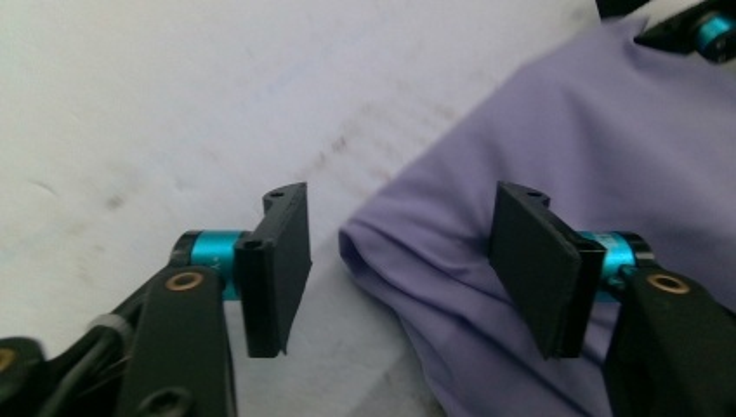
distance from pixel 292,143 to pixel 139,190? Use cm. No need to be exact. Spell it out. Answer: five centimetres
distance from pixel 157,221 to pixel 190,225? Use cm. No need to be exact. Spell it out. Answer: one centimetre
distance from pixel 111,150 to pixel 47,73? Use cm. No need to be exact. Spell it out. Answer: four centimetres
